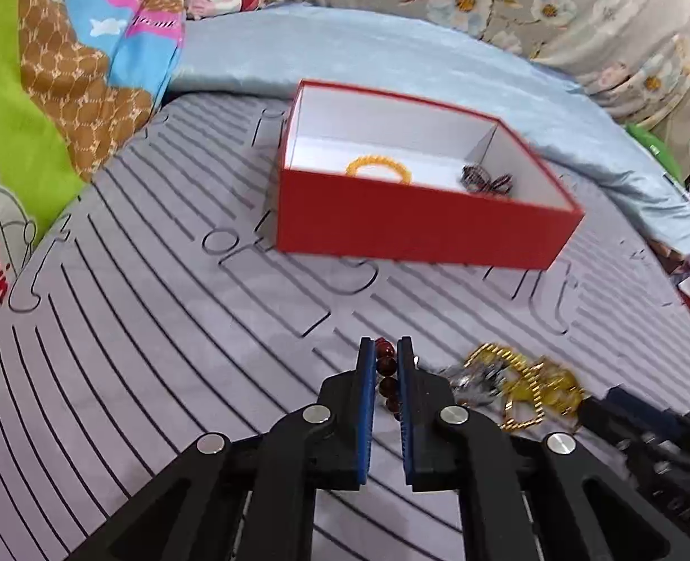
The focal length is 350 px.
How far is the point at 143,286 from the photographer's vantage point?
0.627 ft

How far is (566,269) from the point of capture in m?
0.272

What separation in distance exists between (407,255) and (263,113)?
0.264m

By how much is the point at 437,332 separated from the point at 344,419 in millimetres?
143

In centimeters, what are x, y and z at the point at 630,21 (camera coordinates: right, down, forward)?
(97.6, -90.8, 62.9)

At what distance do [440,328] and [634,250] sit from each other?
32.1 centimetres

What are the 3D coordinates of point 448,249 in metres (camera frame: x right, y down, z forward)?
(0.073, -0.021, 0.236)

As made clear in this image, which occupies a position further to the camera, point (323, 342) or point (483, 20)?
point (483, 20)

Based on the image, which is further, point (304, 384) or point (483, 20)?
point (483, 20)

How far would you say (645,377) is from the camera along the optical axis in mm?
199

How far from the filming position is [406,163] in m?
0.343

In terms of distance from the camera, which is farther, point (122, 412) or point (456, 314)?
point (456, 314)

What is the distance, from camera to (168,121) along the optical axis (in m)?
0.331

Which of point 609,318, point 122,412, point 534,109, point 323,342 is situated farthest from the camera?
point 534,109

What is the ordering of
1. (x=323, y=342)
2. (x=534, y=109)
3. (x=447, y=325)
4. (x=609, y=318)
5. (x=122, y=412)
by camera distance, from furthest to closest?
1. (x=534, y=109)
2. (x=609, y=318)
3. (x=447, y=325)
4. (x=323, y=342)
5. (x=122, y=412)

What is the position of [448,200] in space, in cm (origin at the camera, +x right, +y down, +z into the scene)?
(6.3, -4.9, 20.1)

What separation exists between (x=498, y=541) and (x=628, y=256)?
1.365 ft

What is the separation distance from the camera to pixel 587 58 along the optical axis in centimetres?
82.7

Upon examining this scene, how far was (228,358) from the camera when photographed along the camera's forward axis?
17.6cm

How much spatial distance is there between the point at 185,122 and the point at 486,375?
381 millimetres

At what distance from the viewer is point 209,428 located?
0.489ft

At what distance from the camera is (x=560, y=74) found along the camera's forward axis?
3.031ft

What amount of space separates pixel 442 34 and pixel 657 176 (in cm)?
78.5
